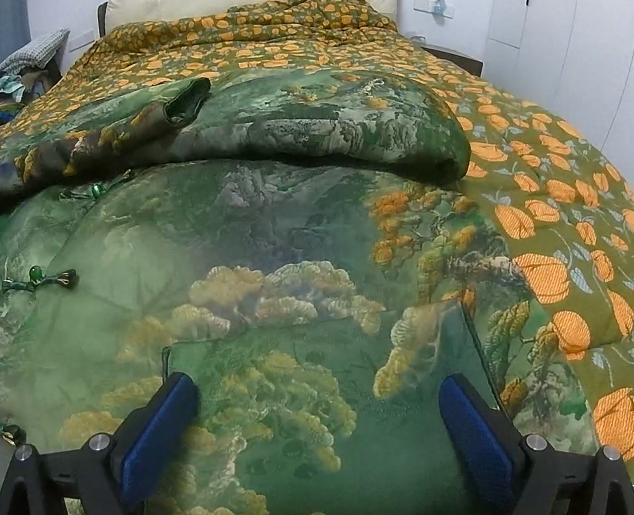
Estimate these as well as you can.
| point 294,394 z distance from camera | 8.7 centimetres. |
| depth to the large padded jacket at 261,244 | 14.2 centimetres. |
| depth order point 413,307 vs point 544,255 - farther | Point 544,255. |
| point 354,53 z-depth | 71.6 centimetres. |
